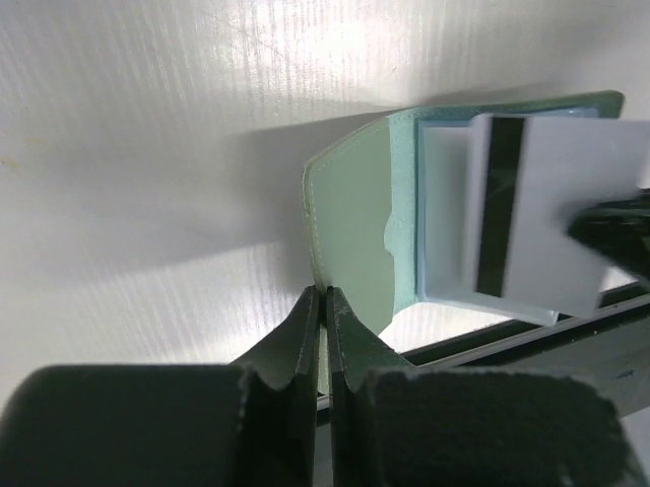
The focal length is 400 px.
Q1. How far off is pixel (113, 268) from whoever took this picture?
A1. Somewhere near 6.2 in.

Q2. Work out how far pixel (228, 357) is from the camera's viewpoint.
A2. The depth is 7.8 in.

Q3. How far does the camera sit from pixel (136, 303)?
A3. 6.6 in from the camera.

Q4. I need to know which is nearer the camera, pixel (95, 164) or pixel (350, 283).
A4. Closer: pixel (95, 164)

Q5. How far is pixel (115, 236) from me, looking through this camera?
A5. Somewhere near 6.0 in.

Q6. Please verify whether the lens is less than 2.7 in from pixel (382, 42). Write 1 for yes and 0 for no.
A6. 0

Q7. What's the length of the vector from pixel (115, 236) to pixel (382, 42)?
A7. The distance is about 5.0 in.

